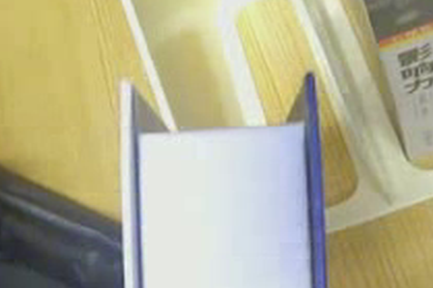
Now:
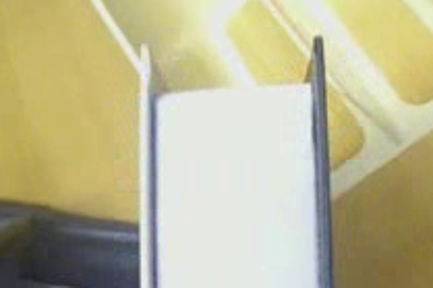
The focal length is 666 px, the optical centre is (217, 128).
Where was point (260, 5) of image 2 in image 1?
[283, 2]
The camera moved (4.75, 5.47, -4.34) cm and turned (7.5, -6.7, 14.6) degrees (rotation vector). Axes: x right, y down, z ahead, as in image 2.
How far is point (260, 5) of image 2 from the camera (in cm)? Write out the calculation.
Same point in image 1: (283, 2)
Lens distortion: too large to triangulate
Estimated depth ≈ 53.6 cm
